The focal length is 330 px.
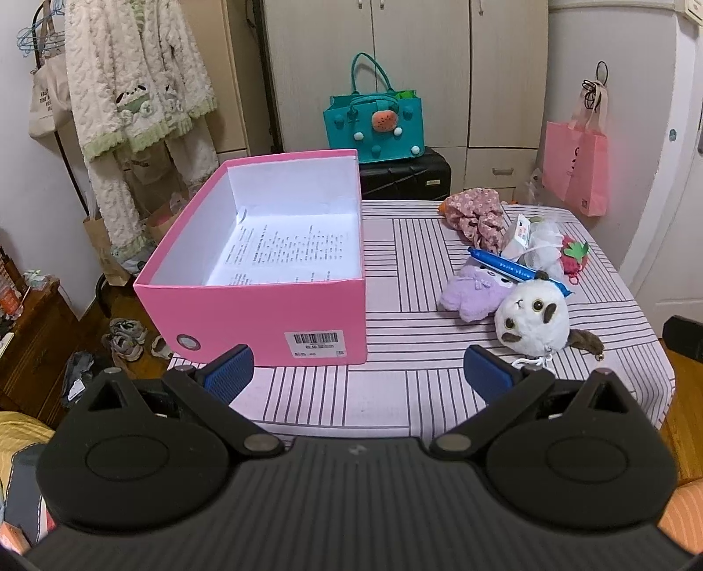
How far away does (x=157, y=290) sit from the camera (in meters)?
0.236

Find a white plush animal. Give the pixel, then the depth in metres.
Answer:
(531, 318), 0.259 metres

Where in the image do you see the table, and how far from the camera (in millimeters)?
[395, 395], 275 millimeters

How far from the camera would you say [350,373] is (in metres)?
0.297

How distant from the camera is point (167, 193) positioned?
4.094ft

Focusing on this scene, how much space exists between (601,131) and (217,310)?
3.608 ft

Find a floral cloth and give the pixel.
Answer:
(476, 215)

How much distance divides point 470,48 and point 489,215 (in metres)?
0.904

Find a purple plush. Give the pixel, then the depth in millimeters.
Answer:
[472,292], 310 millimeters

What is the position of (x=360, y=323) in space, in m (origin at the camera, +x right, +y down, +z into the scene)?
(0.004, 0.042, 0.261)

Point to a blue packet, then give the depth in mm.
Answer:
[514, 268], 324 mm

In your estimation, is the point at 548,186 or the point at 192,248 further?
the point at 548,186

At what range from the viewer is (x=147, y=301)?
24.6 centimetres

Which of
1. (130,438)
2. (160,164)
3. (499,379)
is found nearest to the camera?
(130,438)

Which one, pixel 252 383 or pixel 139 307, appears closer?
pixel 252 383

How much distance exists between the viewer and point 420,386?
28.1 cm

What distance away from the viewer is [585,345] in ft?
0.932

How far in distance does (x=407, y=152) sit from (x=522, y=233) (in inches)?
26.87

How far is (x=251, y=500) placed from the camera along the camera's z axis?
4.0 centimetres

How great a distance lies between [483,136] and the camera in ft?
3.744

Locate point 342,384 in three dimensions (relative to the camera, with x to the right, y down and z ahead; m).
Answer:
(-0.011, 0.103, 0.288)

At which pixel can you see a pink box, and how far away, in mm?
(259, 303), 243 mm

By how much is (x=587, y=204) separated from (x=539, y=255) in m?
0.690
